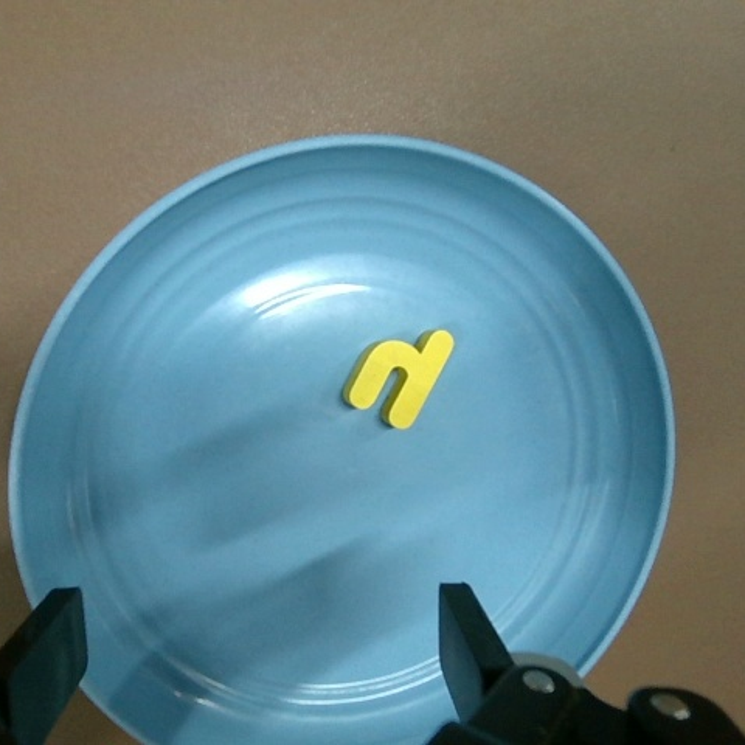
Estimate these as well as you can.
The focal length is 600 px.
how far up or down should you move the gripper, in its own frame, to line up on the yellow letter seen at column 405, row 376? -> 5.6 centimeters up
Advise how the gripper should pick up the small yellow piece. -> Pinch it gently by its opposite sides and lift it straight up.
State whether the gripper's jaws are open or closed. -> The gripper's jaws are open, with a wide gap between them.
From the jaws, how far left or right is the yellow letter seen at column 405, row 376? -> 4.3 centimeters right
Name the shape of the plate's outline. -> Round, like a circle
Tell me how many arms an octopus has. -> An octopus has eight arms.
